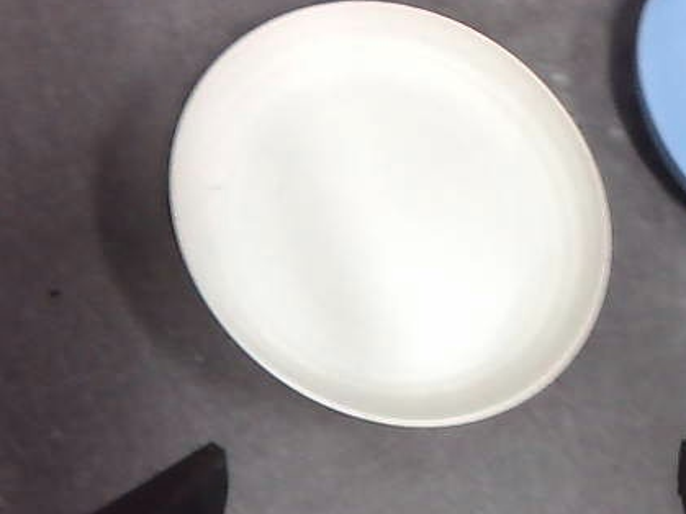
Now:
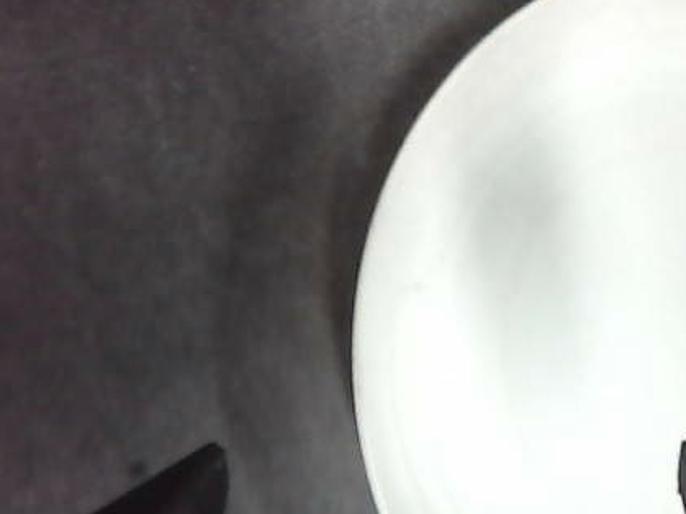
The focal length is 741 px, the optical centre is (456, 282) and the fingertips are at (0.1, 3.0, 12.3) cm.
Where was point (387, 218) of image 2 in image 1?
[185, 142]
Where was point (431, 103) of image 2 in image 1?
[206, 76]
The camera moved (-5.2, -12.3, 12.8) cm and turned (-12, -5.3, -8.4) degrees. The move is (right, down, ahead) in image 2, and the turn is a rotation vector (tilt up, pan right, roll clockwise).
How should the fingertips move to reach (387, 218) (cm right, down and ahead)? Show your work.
Same point in image 1: (185, 142)
Lens distortion: small
Corrected for the turn = (185, 142) rotated by (12, 5.3, 8.4) degrees = (280, -57)
Parallax in y = -57 − 218 = -275 px
Pixels from centre = -57 − 282 = -339 px
Depth = (focal length × move down − pixels from centre × move ahead) / parallax = (741 × (-12.3) − (-339) × 12.8) / (-275) = (-9114.3 − (-4339.2)) / (-275) = -4775.1 / (-275) = 17.4 cm
Right of the camera = (x − centre x) × depth / focal length = (387 − 456) × 17.4 / 741 = -1.6 cm
Down from the camera = (y − centre y) × depth / focal length = (218 − 282) × 17.4 / 741 = -1.5 cm
Offset = (right, down, depth) − fingertips = (-1.6, -1.5, 17.4) − (0.1, 3.0, 12.3) = (-1.7, -4.5, 5.1) cm
Is that point where the fingertips would close? no
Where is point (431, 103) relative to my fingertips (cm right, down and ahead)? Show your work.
Same point in image 1: (206, 76)
Lens distortion: small
Corrected for the turn = (206, 76) rotated by (12, 5.3, 8.4) degrees = (308, -129)
Parallax in y = -129 − 103 = -232 px
Pixels from centre = -129 − 282 = -411 px
Depth = (focal length × move down − pixels from centre × move ahead) / parallax = (741 × (-12.3) − (-411) × 12.8) / (-232) = (-9114.3 − (-5260.8)) / (-232) = -3853.5 / (-232) = 16.6 cm
Right of the camera = (x − centre x) × depth / focal length = (431 − 456) × 16.6 / 741 = -0.6 cm
Down from the camera = (y − centre y) × depth / focal length = (103 − 282) × 16.6 / 741 = -4.0 cm
Offset = (right, down, depth) − fingertips = (-0.6, -4.0, 16.6) − (0.1, 3.0, 12.3) = (-0.7, -7.0, 4.3) cm
Is that point where the fingertips would close? no
